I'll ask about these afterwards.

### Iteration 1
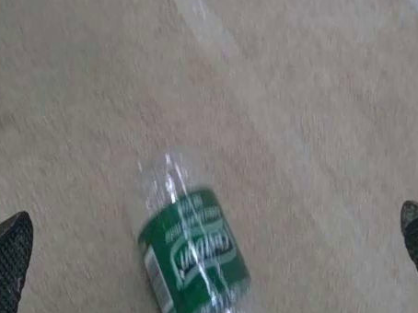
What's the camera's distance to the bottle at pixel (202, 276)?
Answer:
10.1 inches.
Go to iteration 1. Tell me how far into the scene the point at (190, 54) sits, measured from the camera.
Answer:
16.3 inches.

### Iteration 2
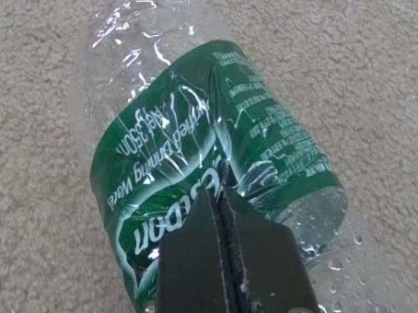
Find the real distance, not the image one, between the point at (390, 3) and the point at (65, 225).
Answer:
7.0 inches.
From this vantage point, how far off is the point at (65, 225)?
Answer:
6.4 inches.

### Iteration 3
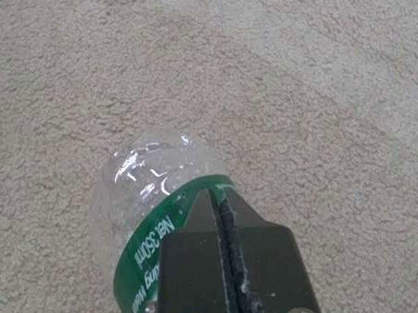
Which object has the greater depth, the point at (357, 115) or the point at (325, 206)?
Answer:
The point at (357, 115).
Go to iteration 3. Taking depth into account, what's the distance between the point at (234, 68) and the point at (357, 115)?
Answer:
3.2 inches.
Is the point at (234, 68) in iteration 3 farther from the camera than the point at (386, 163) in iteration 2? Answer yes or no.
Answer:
Yes.
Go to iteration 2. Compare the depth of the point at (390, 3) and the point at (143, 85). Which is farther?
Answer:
The point at (390, 3).
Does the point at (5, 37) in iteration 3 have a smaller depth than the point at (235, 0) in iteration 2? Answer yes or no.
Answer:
No.
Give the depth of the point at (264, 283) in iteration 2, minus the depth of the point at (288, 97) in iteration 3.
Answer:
-7.2 inches.
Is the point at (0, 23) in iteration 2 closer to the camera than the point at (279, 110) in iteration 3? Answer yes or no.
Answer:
Yes.
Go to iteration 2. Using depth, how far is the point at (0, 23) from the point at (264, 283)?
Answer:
6.8 inches.
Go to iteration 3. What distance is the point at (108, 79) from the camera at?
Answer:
11.5 inches.
